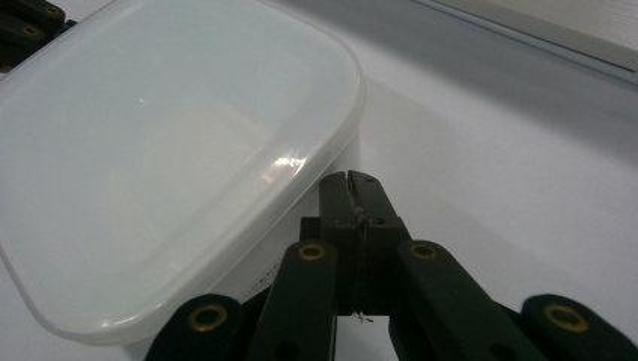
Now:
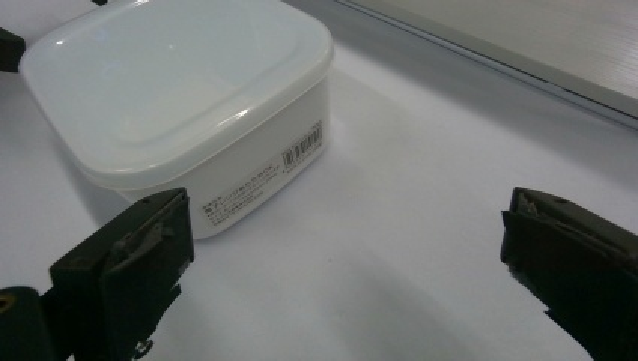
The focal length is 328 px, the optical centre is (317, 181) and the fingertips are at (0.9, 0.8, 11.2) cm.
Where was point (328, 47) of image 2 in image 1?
[358, 85]
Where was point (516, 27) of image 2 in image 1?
out of view
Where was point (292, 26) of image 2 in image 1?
[305, 55]
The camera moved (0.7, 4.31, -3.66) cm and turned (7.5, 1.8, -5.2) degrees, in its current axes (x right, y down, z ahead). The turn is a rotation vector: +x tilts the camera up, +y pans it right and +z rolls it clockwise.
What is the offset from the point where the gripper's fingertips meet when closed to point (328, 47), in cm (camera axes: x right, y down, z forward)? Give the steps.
Match in image 1: (358, 85)
Lens distortion: small
Without the rotation = (358, 85) rotated by (-7.5, -1.8, 5.2) degrees = (353, 134)
Disparity in y = 134 − 47 = 87 px
Pixels from centre = 134 − 181 = -47 px
Depth = (focal length × move down − pixels from centre × move ahead) ÷ disparity = (328 × 4.31 − (-47) × (-3.66)) ÷ 87 = (1413.68 − 172.02) ÷ 87 = 1241.66 ÷ 87 = 14.3 cm
Right of the camera = (x − centre x) × depth ÷ focal length = (328 − 317) × 14.3 ÷ 328 = 0.5 cm
Down from the camera = (y − centre y) × depth ÷ focal length = (47 − 181) × 14.3 ÷ 328 = -5.8 cm
From the fingertips = (right, down, depth) − fingertips = (0.5, -5.8, 14.3) − (0.9, 0.8, 11.2) = (-0.4, -6.6, 3.1) cm
Between the fingers? no
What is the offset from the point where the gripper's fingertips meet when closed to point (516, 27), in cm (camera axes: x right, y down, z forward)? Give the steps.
Match in image 1: out of view, so can't triangulate
Estimated depth ≈ 21.4 cm
Right of the camera ≈ 13.2 cm
Down from the camera ≈ -10.2 cm
From the fingertips = (right, down, depth) − fingertips = (13.2, -10.2, 21.4) − (0.9, 0.8, 11.2) = (12.3, -11.0, 10.2) cm
Between the fingers? no
